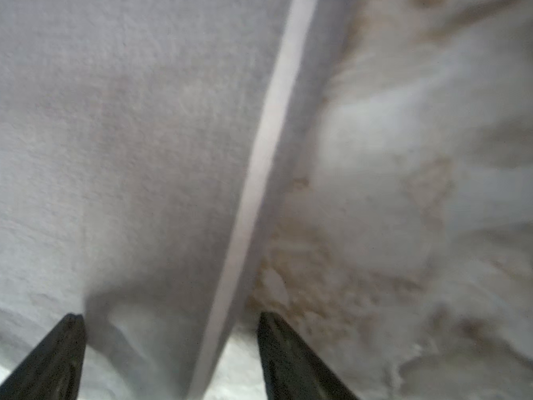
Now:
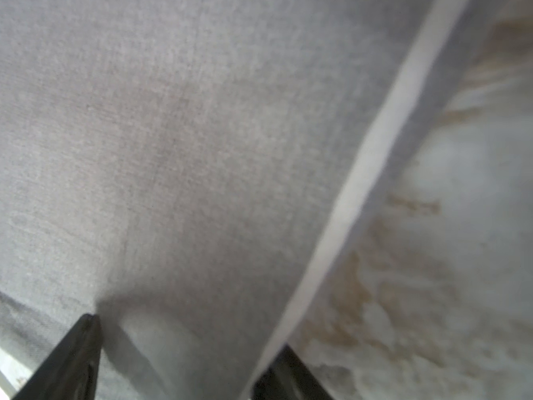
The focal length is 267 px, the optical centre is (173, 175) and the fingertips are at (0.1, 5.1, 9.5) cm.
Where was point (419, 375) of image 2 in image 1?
[310, 327]
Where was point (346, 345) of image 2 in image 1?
[253, 308]
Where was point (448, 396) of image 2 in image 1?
[333, 342]
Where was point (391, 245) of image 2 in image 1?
[278, 216]
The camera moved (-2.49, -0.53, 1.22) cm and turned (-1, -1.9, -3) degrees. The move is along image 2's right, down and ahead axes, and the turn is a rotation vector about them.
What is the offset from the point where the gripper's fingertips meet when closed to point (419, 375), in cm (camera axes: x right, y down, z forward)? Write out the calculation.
Same point in image 1: (310, 327)
Lens distortion: small
Without the rotation = (310, 327) rotated by (1, 1.9, 3) degrees = (312, 331)
Disparity in x = 312 − 419 = -107 px
Pixels from centre = 312 − 173 = 139 px
Depth = (focal length × move right − pixels from centre × move ahead) / disparity = (267 × (-2.49) − 139 × 1.22) / (-107) = (-664.83 − 169.58) / (-107) = -834.41 / (-107) = 7.8 cm
Right of the camera ≈ 7.2 cm
Down from the camera ≈ 5.5 cm
From the fingertips = (right, down, depth) − fingertips = (7.2, 5.5, 7.8) − (0.1, 5.1, 9.5) = (7.1, 0.4, -1.7) cm
If I closed now, would that point be between the fingertips? no
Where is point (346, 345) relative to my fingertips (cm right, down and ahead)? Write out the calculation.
Same point in image 1: (253, 308)
Lens distortion: small
Without the rotation = (253, 308) rotated by (1, 1.9, 3) degrees = (255, 308)
Disparity in x = 255 − 346 = -91 px
Pixels from centre = 255 − 173 = 82 px
Depth = (focal length × move right − pixels from centre × move ahead) / disparity = (267 × (-2.49) − 82 × 1.22) / (-91) = (-664.83 − 100.04) / (-91) = -764.87 / (-91) = 8.4 cm
Right of the camera ≈ 5.4 cm
Down from the camera ≈ 5.0 cm
From the fingertips = (right, down, depth) − fingertips = (5.4, 5.0, 8.4) − (0.1, 5.1, 9.5) = (5.3, -0.1, -1.1) cm
If I closed now, would that point be between the fingertips? no
